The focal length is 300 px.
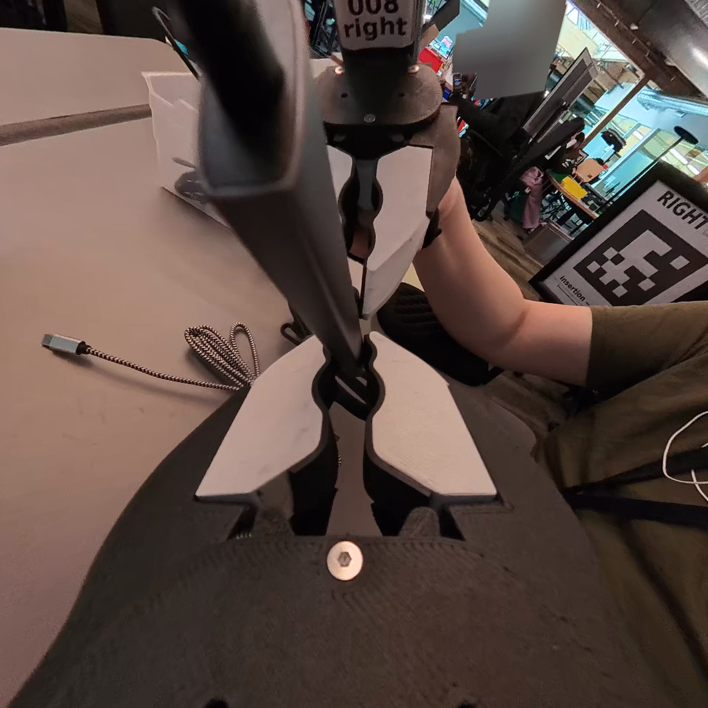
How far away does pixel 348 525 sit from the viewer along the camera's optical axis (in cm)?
22.8

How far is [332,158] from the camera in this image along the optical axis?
0.495ft

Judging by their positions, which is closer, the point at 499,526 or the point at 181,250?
the point at 499,526

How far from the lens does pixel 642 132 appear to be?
15.824 ft

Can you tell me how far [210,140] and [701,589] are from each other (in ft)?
1.316

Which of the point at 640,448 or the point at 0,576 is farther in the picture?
the point at 640,448

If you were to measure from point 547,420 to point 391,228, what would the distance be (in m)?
2.111

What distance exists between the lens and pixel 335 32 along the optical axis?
4.494m

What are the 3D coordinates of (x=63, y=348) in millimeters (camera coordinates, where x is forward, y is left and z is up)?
(198, 193, 4)

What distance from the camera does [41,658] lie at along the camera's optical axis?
13.2 centimetres

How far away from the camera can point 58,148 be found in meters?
0.303

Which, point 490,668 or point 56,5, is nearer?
point 490,668

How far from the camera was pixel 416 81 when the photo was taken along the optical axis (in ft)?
0.520

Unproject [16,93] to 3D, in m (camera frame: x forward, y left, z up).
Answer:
(0.319, 0.362, 0.280)

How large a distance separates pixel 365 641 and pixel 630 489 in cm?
38.7

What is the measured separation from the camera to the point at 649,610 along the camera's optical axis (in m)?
0.240

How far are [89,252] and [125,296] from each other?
0.176ft
